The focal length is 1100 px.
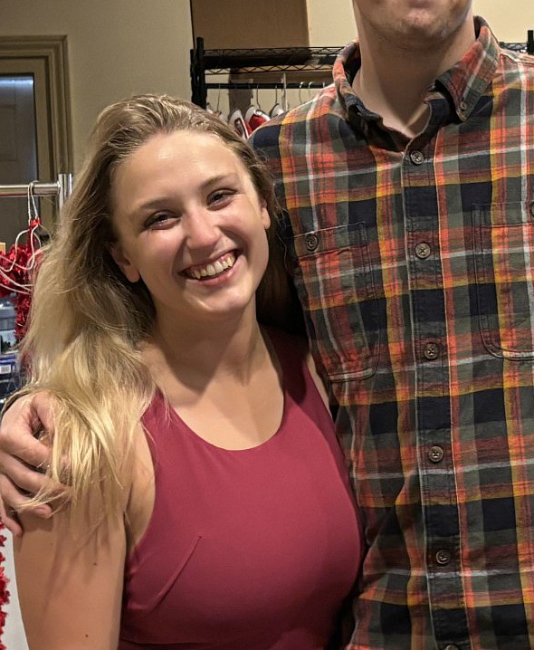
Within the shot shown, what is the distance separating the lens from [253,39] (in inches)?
177

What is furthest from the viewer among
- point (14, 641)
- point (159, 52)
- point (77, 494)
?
point (159, 52)

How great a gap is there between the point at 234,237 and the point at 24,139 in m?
4.76

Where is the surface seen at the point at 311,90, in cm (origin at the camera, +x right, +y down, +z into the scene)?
(21, -108, 508)

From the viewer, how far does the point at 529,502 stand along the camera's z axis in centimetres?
121

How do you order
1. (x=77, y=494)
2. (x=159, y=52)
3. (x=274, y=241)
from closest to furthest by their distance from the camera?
(x=77, y=494) → (x=274, y=241) → (x=159, y=52)

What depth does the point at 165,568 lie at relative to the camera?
4.01ft

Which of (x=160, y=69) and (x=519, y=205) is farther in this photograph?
(x=160, y=69)

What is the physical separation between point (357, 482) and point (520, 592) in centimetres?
23

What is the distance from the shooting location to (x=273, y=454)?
1.30m

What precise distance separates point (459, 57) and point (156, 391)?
0.53 m

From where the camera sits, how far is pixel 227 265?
1.28 metres

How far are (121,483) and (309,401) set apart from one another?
0.28 m

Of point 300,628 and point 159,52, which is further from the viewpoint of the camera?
point 159,52

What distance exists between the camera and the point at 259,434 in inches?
52.1

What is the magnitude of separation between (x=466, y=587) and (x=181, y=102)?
2.20 feet

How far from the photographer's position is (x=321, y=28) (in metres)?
5.48

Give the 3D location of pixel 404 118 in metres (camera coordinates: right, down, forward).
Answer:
(0.16, -0.24, 1.30)

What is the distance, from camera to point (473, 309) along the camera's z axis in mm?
1236

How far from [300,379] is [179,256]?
23 centimetres

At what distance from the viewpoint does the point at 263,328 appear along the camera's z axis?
57.7 inches

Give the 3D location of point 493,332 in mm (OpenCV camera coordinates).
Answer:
(256, 9, 1230)

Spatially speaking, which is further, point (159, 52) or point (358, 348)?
point (159, 52)
